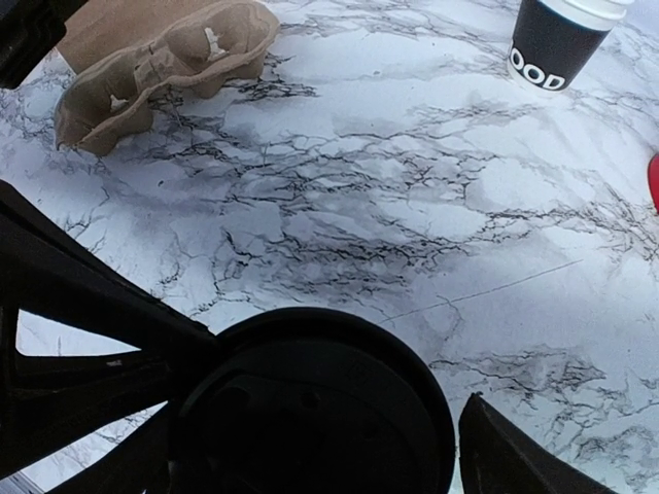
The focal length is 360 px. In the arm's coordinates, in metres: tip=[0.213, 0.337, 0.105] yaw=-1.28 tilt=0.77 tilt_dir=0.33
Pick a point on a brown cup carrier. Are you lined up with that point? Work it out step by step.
Brown cup carrier: pixel (216, 45)
Spot straight below the gripper: (324, 423)
Gap right in the image ≈ -0.101 m
Gap up in the image ≈ 0.289 m
Image right, in the arm's axes = (cos(yaw), sin(yaw)) = (cos(-1.28), sin(-1.28)) = (0.287, -0.958)
Image up, in the arm's axes = (-sin(yaw), cos(yaw)) = (0.958, 0.287)
Move = gap right * image right + gap up * image up = -0.101 * (0.287, -0.958) + 0.289 * (0.958, 0.287) = (0.248, 0.180) m
Target = tip + move = (0.213, 0.337) + (0.248, 0.180) = (0.461, 0.517) m
Distance to move = sqrt(0.248^2 + 0.180^2) = 0.306 m
Lined up (within 0.02 m)? 0.306 >= 0.02, so no
